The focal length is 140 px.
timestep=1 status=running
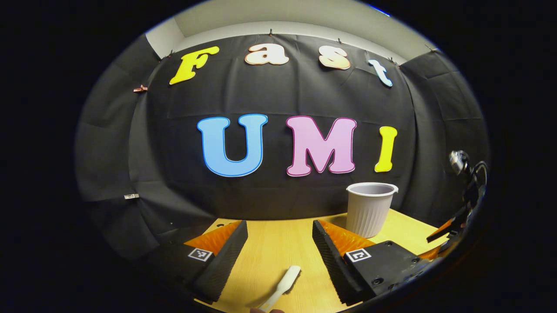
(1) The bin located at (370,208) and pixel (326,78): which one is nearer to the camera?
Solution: bin located at (370,208)
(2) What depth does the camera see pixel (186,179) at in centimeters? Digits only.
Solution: 57.2
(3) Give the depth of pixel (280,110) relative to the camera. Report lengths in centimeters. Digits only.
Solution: 56.4
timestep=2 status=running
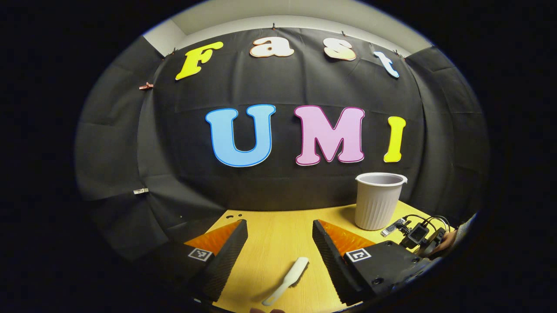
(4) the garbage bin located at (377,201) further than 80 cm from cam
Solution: No
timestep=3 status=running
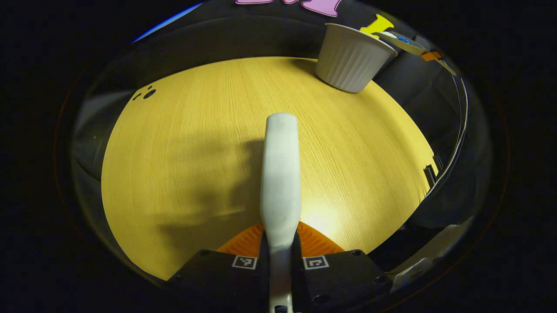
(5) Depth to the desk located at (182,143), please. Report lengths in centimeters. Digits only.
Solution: 20.0
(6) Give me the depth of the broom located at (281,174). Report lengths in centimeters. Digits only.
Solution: 11.1
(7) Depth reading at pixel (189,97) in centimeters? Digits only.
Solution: 24.5
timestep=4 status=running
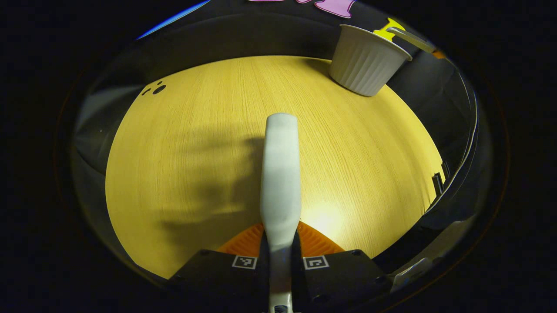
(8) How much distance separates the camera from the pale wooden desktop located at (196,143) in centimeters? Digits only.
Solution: 19.9
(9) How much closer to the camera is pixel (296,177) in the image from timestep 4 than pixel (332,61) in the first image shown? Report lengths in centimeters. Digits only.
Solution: 42.9
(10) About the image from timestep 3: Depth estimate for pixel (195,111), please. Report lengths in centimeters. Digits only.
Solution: 23.0
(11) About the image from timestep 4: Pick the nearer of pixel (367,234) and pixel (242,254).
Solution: pixel (242,254)
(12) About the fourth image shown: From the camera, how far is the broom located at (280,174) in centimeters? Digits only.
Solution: 11.5
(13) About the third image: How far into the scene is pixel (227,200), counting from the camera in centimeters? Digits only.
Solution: 17.7
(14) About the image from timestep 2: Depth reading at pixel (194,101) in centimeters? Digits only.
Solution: 54.2
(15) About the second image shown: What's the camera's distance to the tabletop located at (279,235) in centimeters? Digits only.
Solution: 49.2
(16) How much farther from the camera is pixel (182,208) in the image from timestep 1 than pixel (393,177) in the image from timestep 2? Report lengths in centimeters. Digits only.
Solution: 8.6
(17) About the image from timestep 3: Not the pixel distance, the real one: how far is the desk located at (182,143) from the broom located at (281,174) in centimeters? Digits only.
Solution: 19.5
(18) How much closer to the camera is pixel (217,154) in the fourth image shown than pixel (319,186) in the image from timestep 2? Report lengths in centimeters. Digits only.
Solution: 43.7
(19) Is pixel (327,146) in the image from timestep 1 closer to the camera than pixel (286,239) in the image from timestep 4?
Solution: No
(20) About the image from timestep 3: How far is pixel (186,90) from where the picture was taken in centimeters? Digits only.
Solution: 25.5
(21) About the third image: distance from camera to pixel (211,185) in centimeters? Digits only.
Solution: 18.2
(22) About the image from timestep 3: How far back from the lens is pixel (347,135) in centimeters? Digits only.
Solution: 25.2
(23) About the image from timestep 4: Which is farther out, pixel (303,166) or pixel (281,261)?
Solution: pixel (303,166)
